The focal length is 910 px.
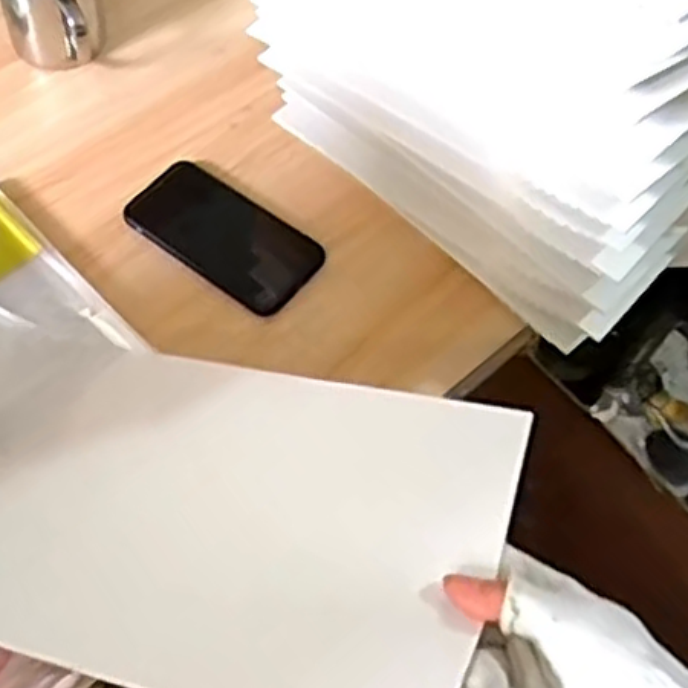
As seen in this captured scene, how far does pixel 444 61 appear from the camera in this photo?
52.1 centimetres

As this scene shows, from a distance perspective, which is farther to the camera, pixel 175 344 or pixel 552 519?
pixel 552 519

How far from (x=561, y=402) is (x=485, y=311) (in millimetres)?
367

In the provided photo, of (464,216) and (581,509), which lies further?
(581,509)

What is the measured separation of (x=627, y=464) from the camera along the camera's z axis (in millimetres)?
988

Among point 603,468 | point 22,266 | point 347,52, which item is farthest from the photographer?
point 603,468

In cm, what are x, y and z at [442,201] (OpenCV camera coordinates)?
(6.7, -9.8, 62.6)

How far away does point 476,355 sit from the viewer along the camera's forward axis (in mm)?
652

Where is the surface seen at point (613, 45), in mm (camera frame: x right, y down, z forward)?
(127, -142, 436)

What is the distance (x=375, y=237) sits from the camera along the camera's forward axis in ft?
2.205

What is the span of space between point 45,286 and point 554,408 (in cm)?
57.8

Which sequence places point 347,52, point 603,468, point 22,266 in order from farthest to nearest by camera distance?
point 603,468 > point 22,266 > point 347,52

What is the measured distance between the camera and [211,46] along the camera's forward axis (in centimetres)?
78.4

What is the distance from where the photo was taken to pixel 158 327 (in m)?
0.651

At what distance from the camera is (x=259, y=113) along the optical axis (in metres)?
0.739

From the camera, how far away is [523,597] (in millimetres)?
416

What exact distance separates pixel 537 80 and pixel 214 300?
0.286m

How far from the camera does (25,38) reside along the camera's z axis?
2.406 feet

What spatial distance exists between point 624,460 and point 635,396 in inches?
22.88

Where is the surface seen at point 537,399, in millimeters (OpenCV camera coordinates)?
(202, 57, 990)

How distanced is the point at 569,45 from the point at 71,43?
1.437ft

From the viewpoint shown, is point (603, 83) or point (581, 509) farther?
point (581, 509)

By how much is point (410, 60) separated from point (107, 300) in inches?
10.90
